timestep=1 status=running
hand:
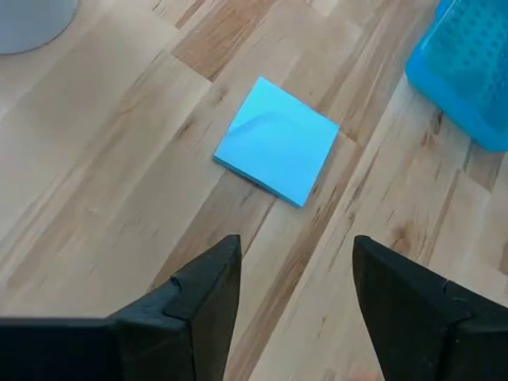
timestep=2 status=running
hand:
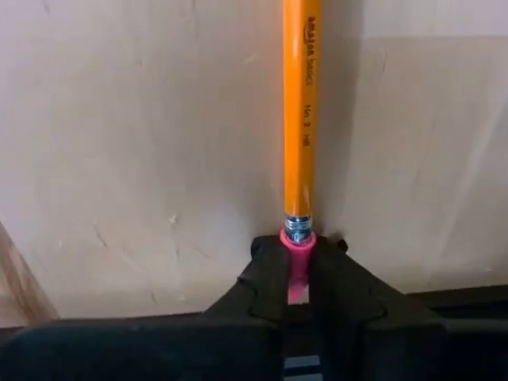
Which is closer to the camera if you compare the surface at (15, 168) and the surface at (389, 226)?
surface at (15, 168)
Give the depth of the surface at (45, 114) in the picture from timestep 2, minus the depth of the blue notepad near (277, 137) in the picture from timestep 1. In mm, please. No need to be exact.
-177
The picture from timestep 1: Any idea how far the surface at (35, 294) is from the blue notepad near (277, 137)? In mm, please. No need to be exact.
189
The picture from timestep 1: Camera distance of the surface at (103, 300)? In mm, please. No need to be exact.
220
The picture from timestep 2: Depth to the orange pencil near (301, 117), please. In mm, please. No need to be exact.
80
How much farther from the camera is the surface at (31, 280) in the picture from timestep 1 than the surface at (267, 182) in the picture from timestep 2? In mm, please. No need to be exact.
109
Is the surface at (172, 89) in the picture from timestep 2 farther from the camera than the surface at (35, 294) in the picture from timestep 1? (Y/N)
N.
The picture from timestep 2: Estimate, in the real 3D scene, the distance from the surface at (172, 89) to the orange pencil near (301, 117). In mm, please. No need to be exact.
32
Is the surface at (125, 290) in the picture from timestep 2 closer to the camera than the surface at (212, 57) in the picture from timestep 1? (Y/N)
Y.
